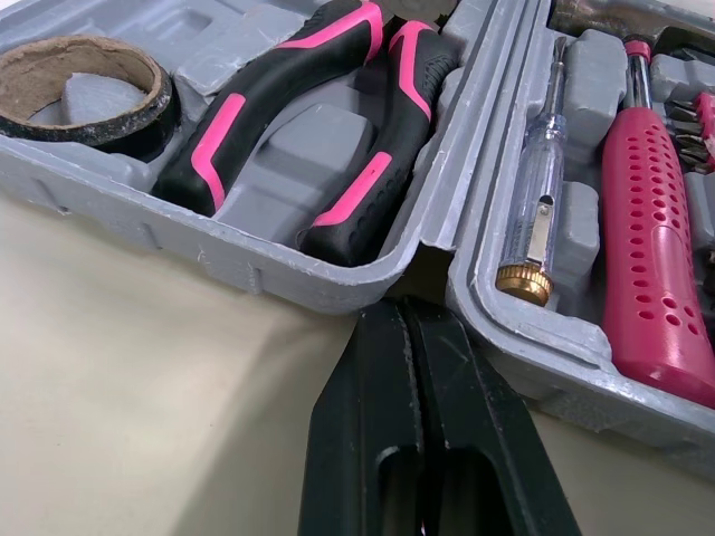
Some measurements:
The photo places the spot at pixel (x=132, y=242) at a depth of 3.8 inches.
The estimated depth of the spot at pixel (x=539, y=346) from the camera is 3.2 inches.
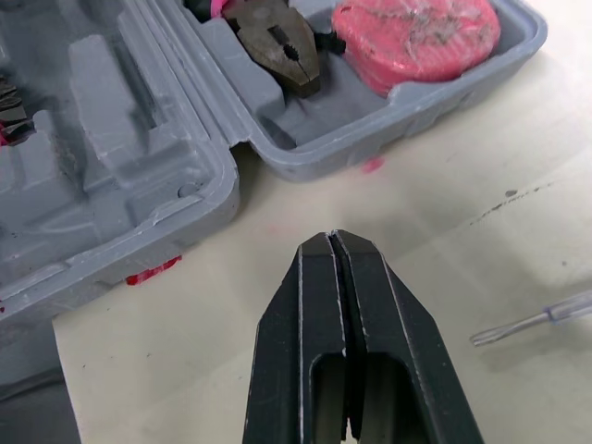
The photo places the spot at pixel (x=133, y=310) at a depth of 4.6 inches.
The estimated depth of the spot at pixel (x=197, y=53) from the camera is 5.6 inches.
